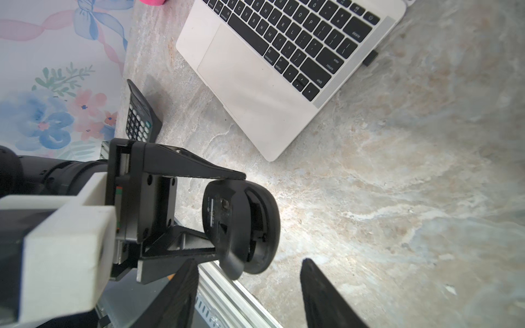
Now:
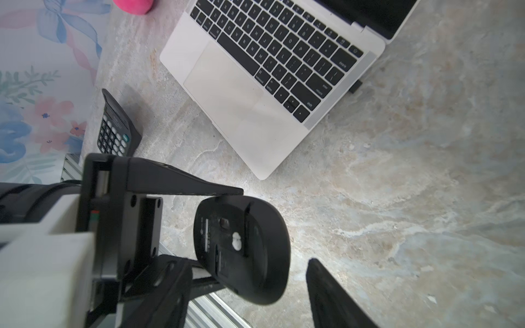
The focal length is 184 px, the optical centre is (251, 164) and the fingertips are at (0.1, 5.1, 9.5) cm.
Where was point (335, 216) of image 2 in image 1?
[345, 199]
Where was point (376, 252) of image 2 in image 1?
[389, 237]
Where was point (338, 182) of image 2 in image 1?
[349, 163]
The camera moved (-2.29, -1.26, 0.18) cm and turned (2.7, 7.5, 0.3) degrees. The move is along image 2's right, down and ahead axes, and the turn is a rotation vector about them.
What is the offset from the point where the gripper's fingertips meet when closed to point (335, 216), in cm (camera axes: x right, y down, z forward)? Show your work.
Match in image 1: (345, 199)
Lens distortion: small
With the camera's turn undone = (345, 199) rotated by (-2.7, -7.5, -0.3) degrees = (317, 205)
Parallax in x = 317 - 335 = -18 px
Pixels from centre = 317 - 251 = 66 px
Depth = (focal length * move right - pixels from centre * move ahead) / parallax = (184 * (-2.29) - 66 * 0.18) / (-18) = (-421.36 - 11.88) / (-18) = -433.24 / (-18) = 24.1 cm
Right of the camera ≈ 11.2 cm
Down from the camera ≈ 6.4 cm
From the fingertips = (right, down, depth) - fingertips = (11.2, 6.4, 24.1) - (0.1, 5.1, 9.5) = (11.1, 1.3, 14.6) cm
Between the fingers? no
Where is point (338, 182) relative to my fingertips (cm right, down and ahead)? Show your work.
Match in image 1: (349, 163)
Lens distortion: small
With the camera's turn undone = (349, 163) rotated by (-2.7, -7.5, -0.3) degrees = (320, 171)
Parallax in x = 320 - 338 = -18 px
Pixels from centre = 320 - 251 = 69 px
Depth = (focal length * move right - pixels from centre * move ahead) / parallax = (184 * (-2.29) - 69 * 0.18) / (-18) = (-421.36 - 12.42) / (-18) = -433.78 / (-18) = 24.1 cm
Right of the camera = (x - centre x) * depth / focal length = (338 - 251) * 24.1 / 184 = 11.4 cm
Down from the camera = (y - centre y) * depth / focal length = (182 - 164) * 24.1 / 184 = 2.4 cm
From the fingertips = (right, down, depth) - fingertips = (11.4, 2.4, 24.1) - (0.1, 5.1, 9.5) = (11.3, -2.7, 14.6) cm
Between the fingers? no
